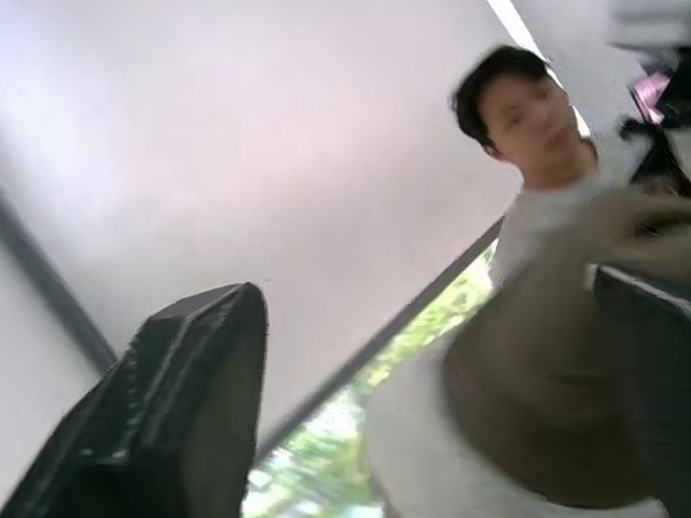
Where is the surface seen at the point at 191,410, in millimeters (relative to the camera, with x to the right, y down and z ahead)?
(-18, 18, 66)

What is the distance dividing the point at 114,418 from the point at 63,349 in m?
0.76

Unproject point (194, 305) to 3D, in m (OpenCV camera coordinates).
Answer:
(-0.023, 0.007, 0.085)

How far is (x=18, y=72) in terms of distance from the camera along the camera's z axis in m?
0.77

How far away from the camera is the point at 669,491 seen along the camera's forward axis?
0.08m

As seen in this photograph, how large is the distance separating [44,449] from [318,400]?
86.7cm

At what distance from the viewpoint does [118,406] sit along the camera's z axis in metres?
0.06

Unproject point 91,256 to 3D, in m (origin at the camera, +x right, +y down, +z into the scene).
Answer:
(-0.355, -0.005, 0.784)

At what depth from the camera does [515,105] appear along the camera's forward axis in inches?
35.65

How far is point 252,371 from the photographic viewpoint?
0.299 ft

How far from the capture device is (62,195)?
0.78 m

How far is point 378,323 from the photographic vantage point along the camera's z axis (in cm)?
95.7

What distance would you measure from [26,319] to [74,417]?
758mm

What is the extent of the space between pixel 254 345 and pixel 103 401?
0.03 metres

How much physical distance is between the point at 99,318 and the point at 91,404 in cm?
78.1

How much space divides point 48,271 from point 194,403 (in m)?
0.78

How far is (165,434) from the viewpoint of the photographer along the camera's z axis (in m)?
0.06

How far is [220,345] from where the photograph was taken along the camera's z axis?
77 mm
